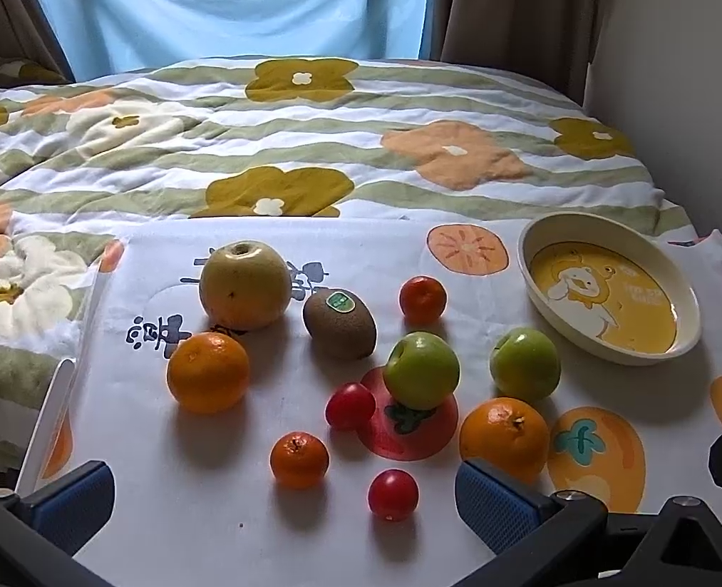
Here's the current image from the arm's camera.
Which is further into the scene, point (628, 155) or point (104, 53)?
Point (104, 53).
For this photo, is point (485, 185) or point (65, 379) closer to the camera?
Point (65, 379).
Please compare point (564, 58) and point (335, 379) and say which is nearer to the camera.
Point (335, 379).
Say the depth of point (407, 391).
14.2 inches.
